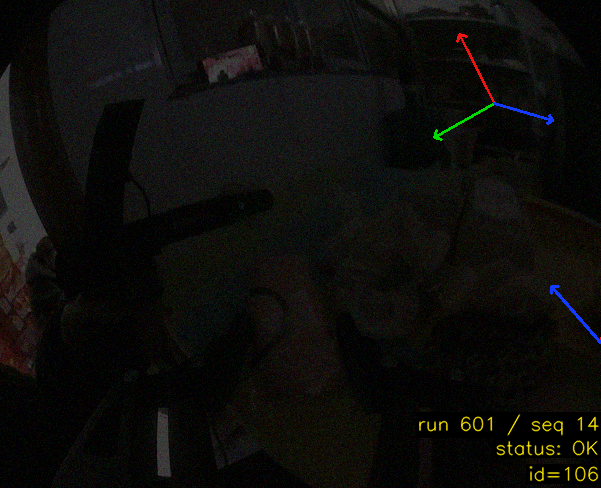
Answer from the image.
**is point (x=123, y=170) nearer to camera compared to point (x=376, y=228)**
Yes

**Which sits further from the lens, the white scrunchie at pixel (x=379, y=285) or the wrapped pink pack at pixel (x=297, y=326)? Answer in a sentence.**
Comparing how far the wrapped pink pack at pixel (x=297, y=326) and the white scrunchie at pixel (x=379, y=285) are from the camera, the farther is the white scrunchie.

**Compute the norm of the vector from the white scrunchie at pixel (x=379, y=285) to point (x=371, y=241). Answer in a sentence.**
The 3D distance between the white scrunchie at pixel (x=379, y=285) and point (x=371, y=241) comes to 33 millimeters.

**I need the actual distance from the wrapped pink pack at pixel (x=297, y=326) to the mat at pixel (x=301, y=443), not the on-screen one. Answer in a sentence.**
The distance from the wrapped pink pack at pixel (x=297, y=326) to the mat at pixel (x=301, y=443) is 92 millimeters.

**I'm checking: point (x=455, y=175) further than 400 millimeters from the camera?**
No

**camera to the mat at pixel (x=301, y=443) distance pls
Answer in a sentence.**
The photo places the mat at pixel (x=301, y=443) at a depth of 117 millimeters.

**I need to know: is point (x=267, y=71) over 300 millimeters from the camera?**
Yes

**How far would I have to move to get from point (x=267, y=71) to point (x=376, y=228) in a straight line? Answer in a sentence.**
From point (x=267, y=71) to point (x=376, y=228) it is 454 millimeters.

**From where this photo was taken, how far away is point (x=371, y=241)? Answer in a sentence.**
Seen from the camera, point (x=371, y=241) lies at a depth of 163 millimeters.

